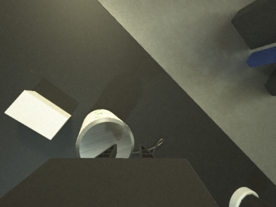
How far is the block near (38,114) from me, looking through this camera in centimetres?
~21.3 cm
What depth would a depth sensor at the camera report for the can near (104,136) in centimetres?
~16.1 cm
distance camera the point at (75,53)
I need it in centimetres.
~26.0 cm
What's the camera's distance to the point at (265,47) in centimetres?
~155.2 cm
